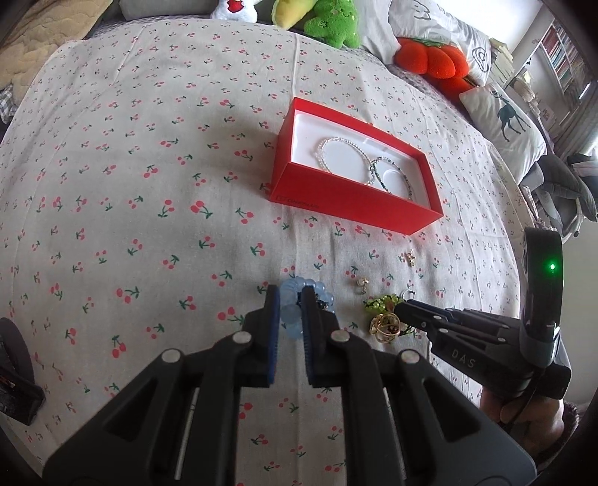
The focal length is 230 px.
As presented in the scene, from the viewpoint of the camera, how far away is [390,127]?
33.5cm

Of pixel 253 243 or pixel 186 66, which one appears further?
pixel 186 66

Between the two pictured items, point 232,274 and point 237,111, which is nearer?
point 232,274

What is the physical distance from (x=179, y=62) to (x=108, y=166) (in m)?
0.212

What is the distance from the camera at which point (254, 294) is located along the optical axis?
0.166 m

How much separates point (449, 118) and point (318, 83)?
0.390 m

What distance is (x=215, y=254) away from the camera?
0.166m

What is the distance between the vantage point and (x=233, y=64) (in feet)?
0.886

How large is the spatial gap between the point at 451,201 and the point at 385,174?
0.183 meters

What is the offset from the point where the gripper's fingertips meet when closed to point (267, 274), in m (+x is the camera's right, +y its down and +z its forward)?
(-0.016, -0.005, 0.044)

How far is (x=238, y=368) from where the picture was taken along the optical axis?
0.067 meters

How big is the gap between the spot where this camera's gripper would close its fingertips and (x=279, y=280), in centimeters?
4.6

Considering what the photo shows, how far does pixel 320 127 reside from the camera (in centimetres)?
21.5

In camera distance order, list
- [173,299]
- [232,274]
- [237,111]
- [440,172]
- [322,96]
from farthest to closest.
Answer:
1. [440,172]
2. [322,96]
3. [237,111]
4. [232,274]
5. [173,299]

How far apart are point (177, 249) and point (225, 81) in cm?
24.4

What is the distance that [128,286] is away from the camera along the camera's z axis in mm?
135

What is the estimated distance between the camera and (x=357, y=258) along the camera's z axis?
21.1 cm

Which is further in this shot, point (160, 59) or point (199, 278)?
point (160, 59)

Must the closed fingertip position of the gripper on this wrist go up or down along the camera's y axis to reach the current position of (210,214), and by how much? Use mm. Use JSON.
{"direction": "up", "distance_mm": 52}

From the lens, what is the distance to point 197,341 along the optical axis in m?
0.139

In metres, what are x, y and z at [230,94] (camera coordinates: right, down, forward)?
(-0.073, -0.177, 0.241)

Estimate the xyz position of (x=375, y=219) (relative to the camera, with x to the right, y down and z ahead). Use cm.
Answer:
(8.8, -1.7, 22.4)

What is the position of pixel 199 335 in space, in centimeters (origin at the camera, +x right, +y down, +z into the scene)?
(-6.2, 7.0, 14.1)

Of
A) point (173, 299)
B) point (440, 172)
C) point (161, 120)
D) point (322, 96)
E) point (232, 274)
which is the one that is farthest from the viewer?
point (440, 172)

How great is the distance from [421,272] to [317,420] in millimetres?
191

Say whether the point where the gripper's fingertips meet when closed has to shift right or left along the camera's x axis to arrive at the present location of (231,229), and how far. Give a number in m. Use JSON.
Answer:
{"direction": "left", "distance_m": 0.045}

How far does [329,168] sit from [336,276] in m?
0.098
